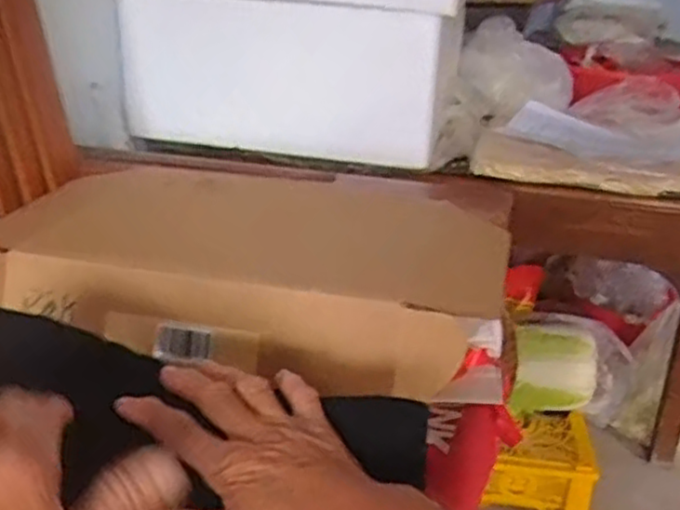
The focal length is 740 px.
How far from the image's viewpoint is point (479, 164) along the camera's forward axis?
1.11 meters

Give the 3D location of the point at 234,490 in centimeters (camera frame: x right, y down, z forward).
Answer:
(-5.5, 12.4, 38.9)

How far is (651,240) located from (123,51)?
868 millimetres

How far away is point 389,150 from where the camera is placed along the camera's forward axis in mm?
1219

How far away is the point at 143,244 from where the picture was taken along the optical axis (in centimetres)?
85.2

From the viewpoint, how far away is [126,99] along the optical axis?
120.0 centimetres

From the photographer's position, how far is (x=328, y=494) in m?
0.39

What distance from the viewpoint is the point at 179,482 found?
0.31 metres

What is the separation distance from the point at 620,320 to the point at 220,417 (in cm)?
115.8

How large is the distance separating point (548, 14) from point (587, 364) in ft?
3.03

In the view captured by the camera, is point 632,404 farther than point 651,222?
Yes

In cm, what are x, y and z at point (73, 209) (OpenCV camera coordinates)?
(-29.9, -5.0, 83.2)

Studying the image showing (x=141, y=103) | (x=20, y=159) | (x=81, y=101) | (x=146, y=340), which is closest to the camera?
(x=146, y=340)

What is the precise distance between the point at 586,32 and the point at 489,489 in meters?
1.18

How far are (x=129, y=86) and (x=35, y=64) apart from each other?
355mm

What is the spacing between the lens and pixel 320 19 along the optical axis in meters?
1.10

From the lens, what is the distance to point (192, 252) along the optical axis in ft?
2.81

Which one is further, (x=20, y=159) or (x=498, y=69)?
(x=498, y=69)

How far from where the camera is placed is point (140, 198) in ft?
2.74

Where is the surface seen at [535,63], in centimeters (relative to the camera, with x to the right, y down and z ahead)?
(34.8, -34.1, 130.1)

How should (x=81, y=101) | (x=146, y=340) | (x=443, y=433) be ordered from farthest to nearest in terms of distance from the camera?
(x=81, y=101) > (x=443, y=433) > (x=146, y=340)

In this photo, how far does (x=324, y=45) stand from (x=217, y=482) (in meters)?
0.86

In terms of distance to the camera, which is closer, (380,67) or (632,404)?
(380,67)
